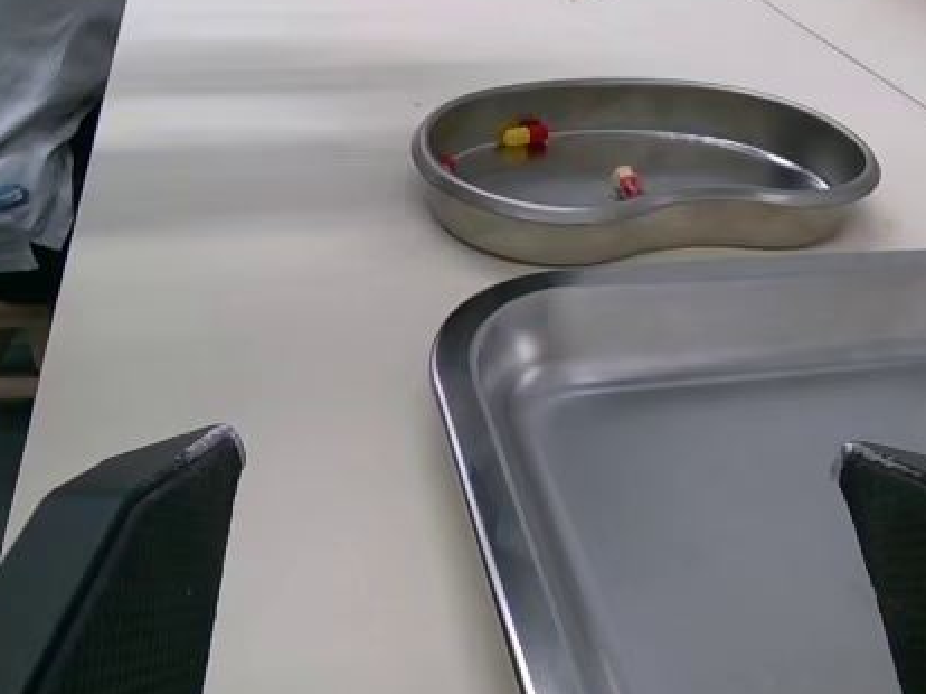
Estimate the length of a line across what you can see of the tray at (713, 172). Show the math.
Real span ≈ 17.2 cm
Edges: (419, 172), (877, 172)
Apparent span = 877 − 419 = 458 px
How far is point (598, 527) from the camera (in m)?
0.21
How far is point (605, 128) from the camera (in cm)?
39.2
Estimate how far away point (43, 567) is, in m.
0.06
